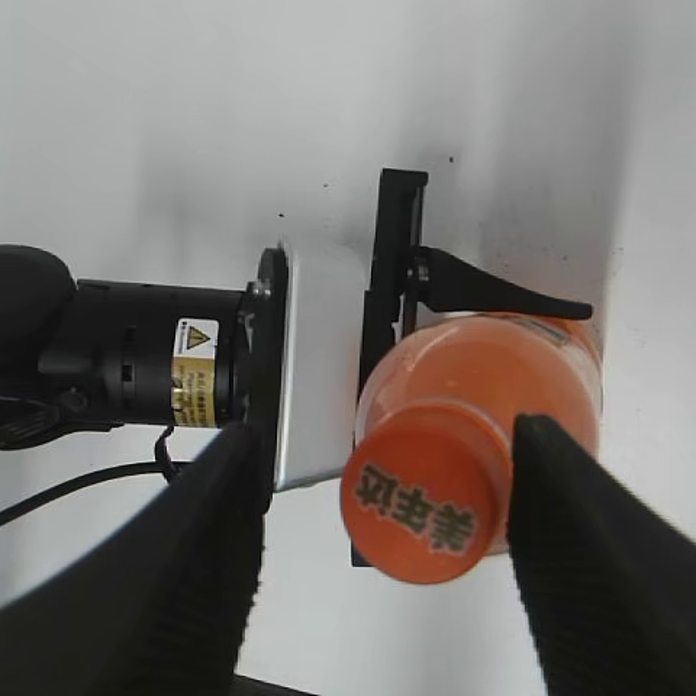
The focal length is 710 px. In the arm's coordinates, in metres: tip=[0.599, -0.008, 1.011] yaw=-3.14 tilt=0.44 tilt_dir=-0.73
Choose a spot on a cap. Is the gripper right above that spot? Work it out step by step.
Cap: at (425, 492)
Spot straight below the gripper: (389, 470)
Gap right in the picture ≈ 0.006 m
Gap up in the picture ≈ -0.003 m
Picture right, in the arm's axes = (cos(yaw), sin(yaw)) = (cos(-3.14), sin(-3.14)) = (-1.000, -0.002)
Picture up, in the arm's axes = (-sin(yaw), cos(yaw)) = (0.002, -1.000)
Move = gap right * picture right + gap up * picture up = 0.006 * (-1.000, -0.002) + (-0.003) * (0.002, -1.000) = (-0.006, 0.003) m
Target = tip + move = (0.599, -0.008) + (-0.006, 0.003) = (0.593, -0.005) m
Length of the move = sqrt((-0.006)^2 + 0.003^2) = 0.007 m
Lined up (within 0.02 m)? 0.007 < 0.02, so yes
